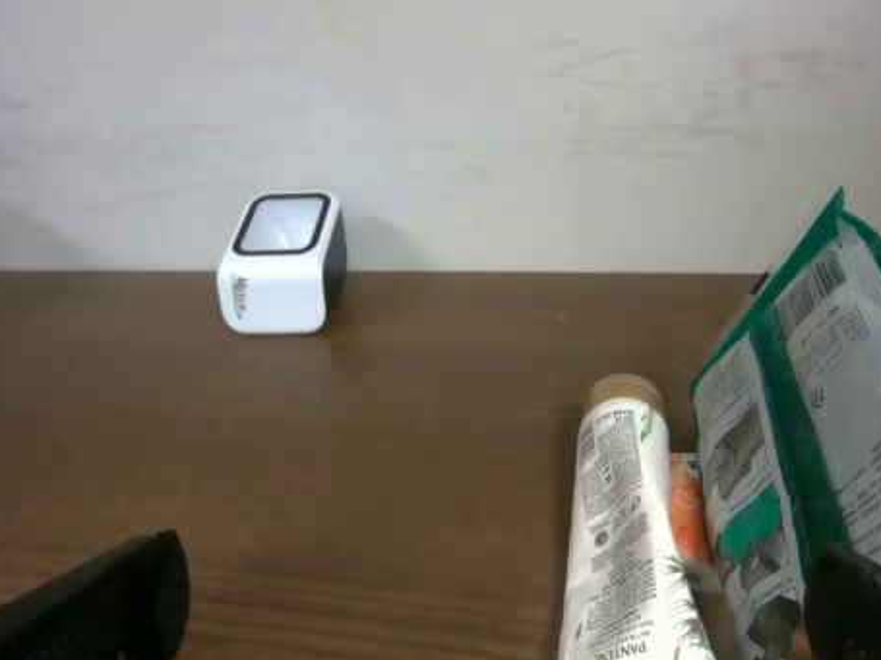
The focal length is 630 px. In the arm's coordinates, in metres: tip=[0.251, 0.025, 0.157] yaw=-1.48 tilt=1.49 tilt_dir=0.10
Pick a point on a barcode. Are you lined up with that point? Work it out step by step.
Barcode: pixel (823, 277)
Spot straight below the gripper: below the picture
Offset right in the picture ≈ 0.146 m
Offset up in the picture ≈ 0.188 m
Picture right, in the arm's axes = (cos(yaw), sin(yaw)) = (cos(-1.48), sin(-1.48)) = (0.091, -0.996)
Picture up, in the arm's axes = (-sin(yaw), cos(yaw)) = (0.996, 0.091)
Move = offset right * picture right + offset up * picture up = 0.146 * (0.091, -0.996) + 0.188 * (0.996, 0.091) = (0.201, -0.128) m
Goal = tip + move = (0.251, 0.025) + (0.201, -0.128) = (0.452, -0.103) m
Length of the move = sqrt(0.201^2 + (-0.128)^2) = 0.238 m
Lined up (within 0.02 m)? 0.238 >= 0.02, so no
